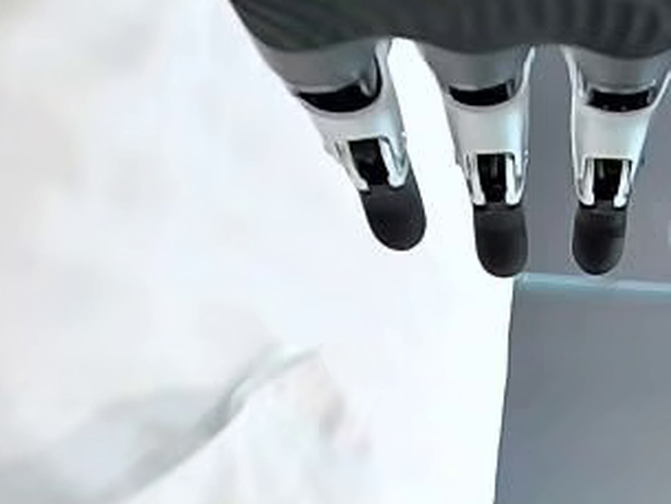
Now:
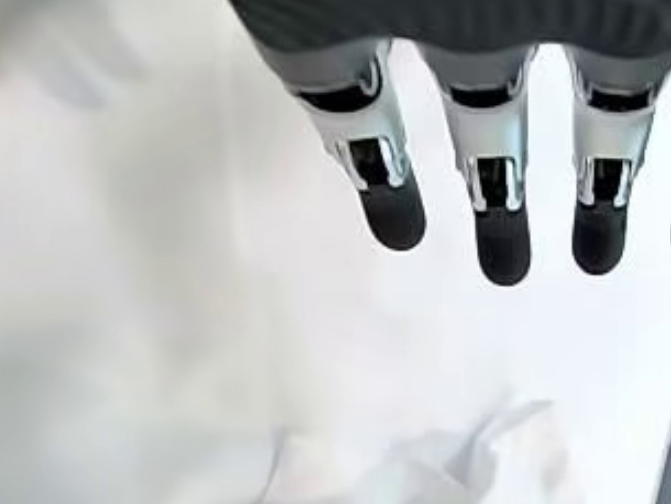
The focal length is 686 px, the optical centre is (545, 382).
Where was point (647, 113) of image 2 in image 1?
on the gripper
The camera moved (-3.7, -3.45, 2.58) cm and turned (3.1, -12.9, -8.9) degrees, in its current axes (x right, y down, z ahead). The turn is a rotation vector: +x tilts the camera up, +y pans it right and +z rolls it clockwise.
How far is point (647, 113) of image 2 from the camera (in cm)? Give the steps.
Same point in image 1: it moves with the camera, so can't triangulate
Estimated depth ≈ 13.5 cm
